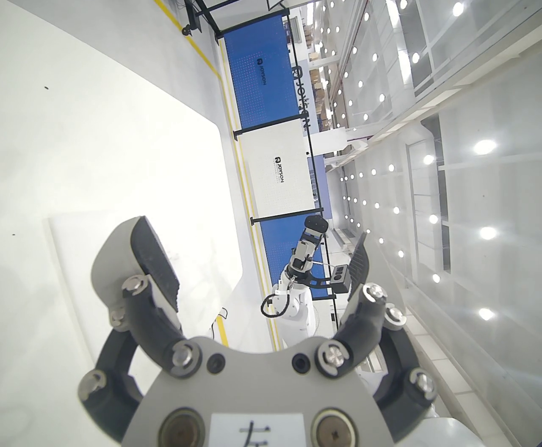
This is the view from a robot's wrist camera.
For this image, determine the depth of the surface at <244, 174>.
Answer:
It's 3421 millimetres away.
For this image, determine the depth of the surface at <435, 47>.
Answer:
It's 3762 millimetres away.
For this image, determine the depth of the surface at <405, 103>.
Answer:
It's 4635 millimetres away.
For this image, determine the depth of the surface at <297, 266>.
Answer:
It's 481 millimetres away.
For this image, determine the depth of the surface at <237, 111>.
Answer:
It's 3215 millimetres away.
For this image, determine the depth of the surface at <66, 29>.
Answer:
It's 884 millimetres away.
